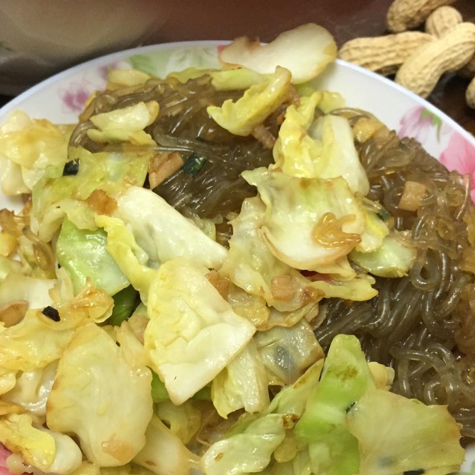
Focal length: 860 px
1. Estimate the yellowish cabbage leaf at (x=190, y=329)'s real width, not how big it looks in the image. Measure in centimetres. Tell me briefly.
Somewhere near 3.5 centimetres.
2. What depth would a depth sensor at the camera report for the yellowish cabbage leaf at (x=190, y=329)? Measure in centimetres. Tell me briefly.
Around 27.5 centimetres.
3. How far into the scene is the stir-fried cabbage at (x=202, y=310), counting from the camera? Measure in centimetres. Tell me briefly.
About 27.7 centimetres.
